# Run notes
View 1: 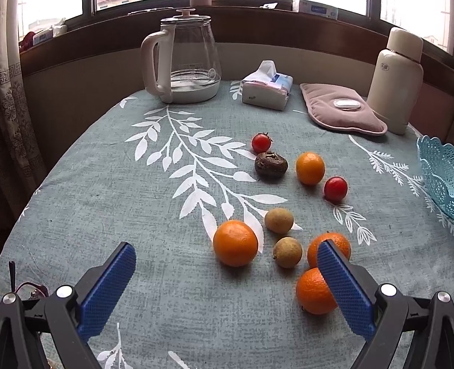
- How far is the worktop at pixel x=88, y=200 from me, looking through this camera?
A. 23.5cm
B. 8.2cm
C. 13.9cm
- A
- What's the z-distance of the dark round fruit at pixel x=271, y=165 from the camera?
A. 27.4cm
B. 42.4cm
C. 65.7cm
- A
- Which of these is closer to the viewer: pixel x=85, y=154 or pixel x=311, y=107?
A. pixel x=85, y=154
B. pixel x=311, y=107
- A
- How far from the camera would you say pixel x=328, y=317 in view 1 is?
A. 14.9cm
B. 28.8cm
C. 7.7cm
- A
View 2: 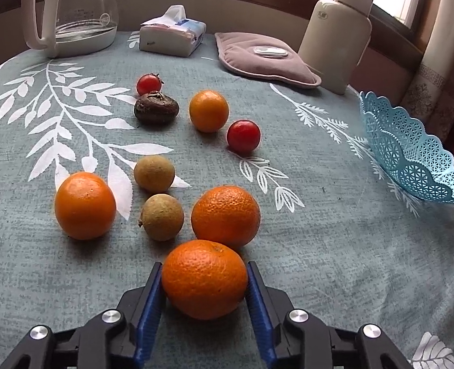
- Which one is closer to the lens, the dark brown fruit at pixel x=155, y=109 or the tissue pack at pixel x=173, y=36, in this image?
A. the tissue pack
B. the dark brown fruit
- B
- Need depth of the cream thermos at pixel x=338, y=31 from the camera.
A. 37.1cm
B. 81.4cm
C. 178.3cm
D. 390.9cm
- A
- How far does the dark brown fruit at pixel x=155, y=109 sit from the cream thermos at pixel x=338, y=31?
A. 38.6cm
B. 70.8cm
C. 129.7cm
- A
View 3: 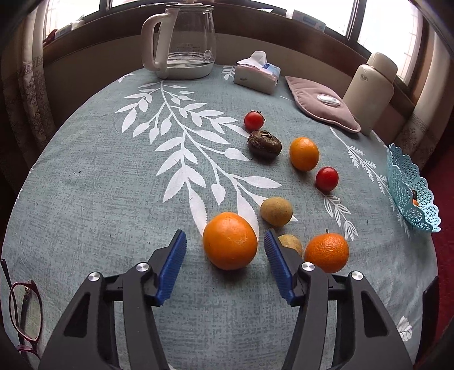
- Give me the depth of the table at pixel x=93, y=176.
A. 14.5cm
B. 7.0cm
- A
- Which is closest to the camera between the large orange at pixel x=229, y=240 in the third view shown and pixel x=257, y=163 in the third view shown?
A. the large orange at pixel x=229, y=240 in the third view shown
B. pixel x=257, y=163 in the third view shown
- A
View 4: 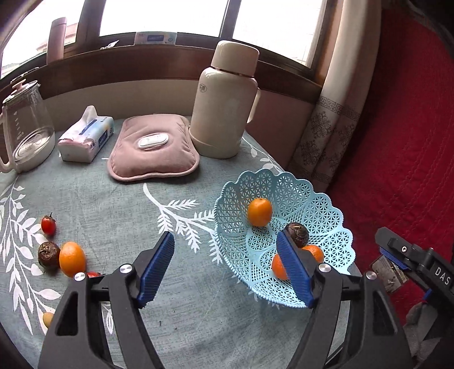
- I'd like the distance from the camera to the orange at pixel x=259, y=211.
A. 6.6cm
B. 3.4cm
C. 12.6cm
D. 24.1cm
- D
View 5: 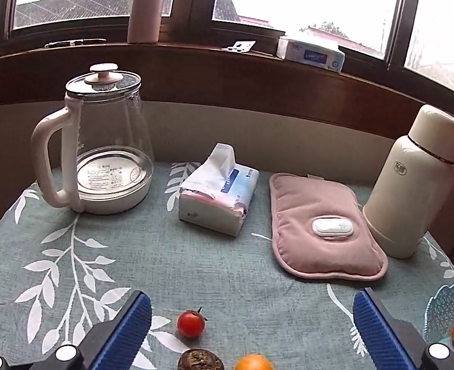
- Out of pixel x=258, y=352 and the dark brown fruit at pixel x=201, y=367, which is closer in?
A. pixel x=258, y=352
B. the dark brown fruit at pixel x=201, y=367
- B
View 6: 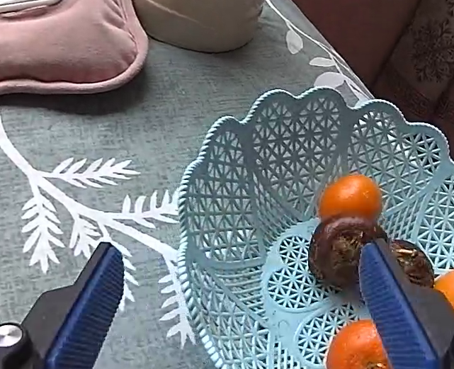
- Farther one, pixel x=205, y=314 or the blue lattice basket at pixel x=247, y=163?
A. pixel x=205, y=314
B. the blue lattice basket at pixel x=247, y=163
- B
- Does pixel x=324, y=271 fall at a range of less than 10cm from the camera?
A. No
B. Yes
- A
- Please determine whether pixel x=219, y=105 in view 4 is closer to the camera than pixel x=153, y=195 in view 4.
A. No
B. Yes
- A
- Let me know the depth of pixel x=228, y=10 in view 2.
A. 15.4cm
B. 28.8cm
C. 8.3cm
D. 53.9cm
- D
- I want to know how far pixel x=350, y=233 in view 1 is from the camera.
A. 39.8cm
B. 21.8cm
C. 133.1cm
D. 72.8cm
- B
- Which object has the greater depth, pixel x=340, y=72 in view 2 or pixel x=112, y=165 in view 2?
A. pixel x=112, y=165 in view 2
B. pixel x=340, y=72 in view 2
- B
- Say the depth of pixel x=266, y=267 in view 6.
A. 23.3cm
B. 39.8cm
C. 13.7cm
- A
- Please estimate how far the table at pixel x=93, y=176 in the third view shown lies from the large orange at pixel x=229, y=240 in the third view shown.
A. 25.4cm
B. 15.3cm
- B
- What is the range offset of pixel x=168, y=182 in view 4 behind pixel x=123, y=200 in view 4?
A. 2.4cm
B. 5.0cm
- B
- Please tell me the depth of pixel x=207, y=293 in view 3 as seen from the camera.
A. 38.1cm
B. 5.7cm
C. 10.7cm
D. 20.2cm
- C
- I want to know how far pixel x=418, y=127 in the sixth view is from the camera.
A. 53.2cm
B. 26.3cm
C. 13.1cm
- B
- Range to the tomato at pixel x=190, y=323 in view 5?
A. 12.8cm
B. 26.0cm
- B
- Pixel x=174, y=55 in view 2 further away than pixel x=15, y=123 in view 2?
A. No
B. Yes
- B
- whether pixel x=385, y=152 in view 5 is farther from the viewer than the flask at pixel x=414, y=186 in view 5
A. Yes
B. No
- A
